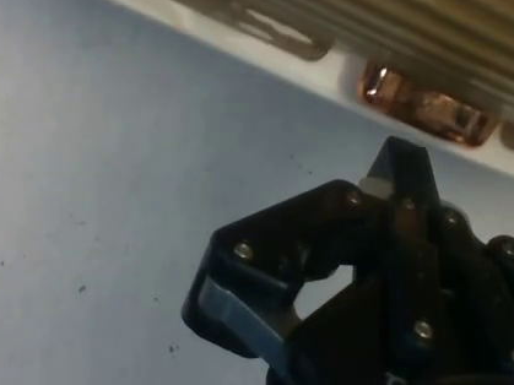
Give me a length estimate for the handle near [427, 104]. 1.9 inches.
Check whether the width of the handle near [427, 104] is under 1.1 inches. Reply YES or NO. YES.
Along the viewing direction, how far away is the handle near [427, 104]? 9.2 inches.
